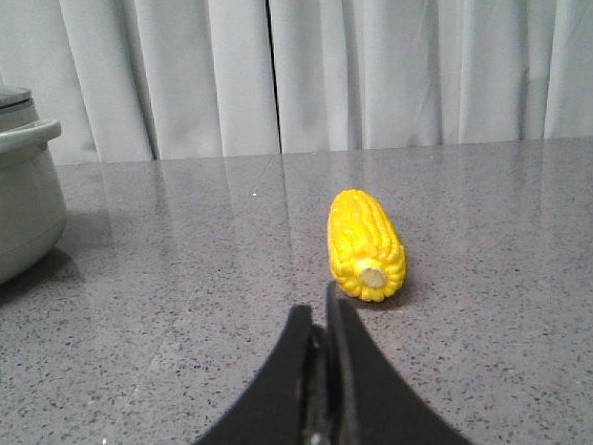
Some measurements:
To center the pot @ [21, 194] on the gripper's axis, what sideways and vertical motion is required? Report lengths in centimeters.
Left 22.4 cm; down 6.2 cm
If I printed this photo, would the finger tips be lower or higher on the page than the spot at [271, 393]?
Higher
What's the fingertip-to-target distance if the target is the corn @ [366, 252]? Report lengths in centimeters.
21.5 cm
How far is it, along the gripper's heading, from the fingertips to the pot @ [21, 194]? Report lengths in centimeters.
26.8 cm
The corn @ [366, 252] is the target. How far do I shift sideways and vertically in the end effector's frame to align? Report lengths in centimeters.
Right 2.9 cm; down 7.6 cm
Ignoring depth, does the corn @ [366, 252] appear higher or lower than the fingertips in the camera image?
Higher
